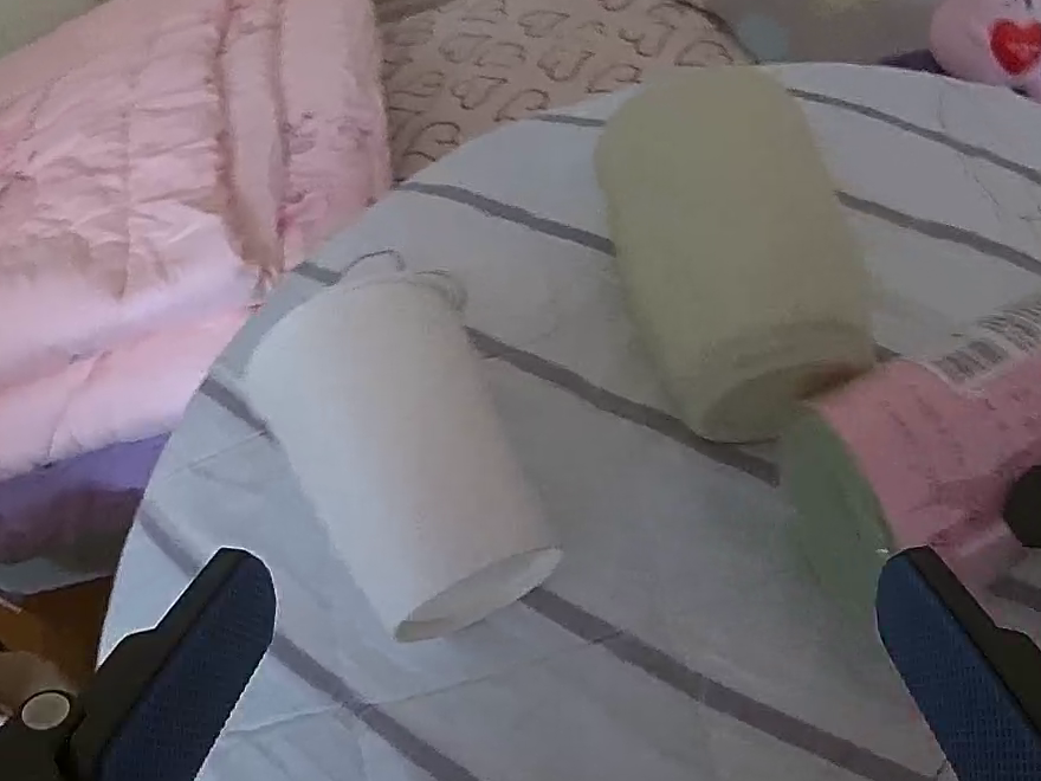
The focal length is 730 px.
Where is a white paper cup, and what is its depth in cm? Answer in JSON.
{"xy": [409, 453], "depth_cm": 17.7}
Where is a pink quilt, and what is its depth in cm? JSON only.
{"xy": [78, 231], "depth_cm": 64.2}
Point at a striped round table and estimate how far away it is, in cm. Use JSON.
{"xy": [589, 747], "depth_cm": 17.7}
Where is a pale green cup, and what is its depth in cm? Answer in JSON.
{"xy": [730, 252], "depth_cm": 19.5}
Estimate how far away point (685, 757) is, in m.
0.171
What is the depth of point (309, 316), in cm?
18.8
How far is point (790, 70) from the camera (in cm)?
33.9
